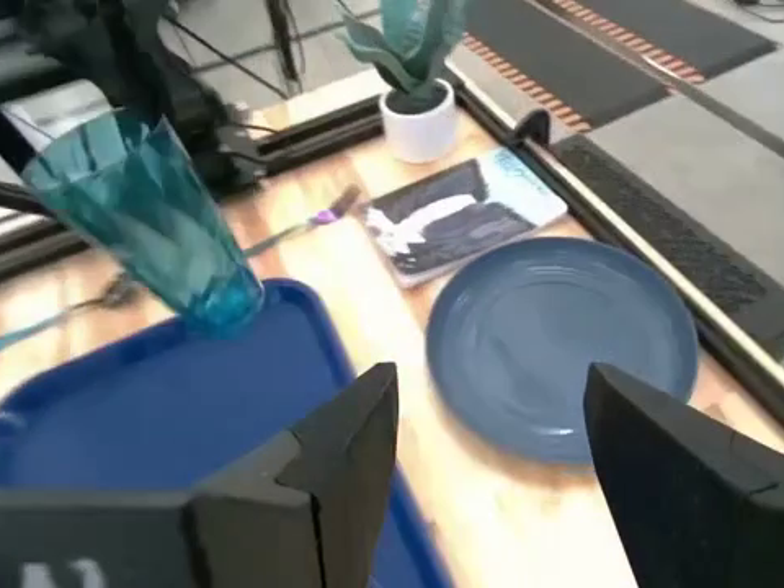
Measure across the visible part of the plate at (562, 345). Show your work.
Physical size ≈ 25.0 cm
Opposite edges: (451, 414), (660, 277)
Apparent size = √((660 − 451)² + (414 − 277)²) = 250 px
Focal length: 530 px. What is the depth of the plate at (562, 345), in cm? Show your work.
Distance from the camera = focal length × physical size / apparent size = 530 × 25.0 / 250 = 53.0 cm
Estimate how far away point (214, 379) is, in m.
0.553
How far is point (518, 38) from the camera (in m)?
2.876
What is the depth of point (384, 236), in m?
0.640
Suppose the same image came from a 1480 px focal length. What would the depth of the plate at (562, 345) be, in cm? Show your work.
Distance from the camera = focal length × physical size / apparent size = 1480 × 25.0 / 250 = 148.0 cm
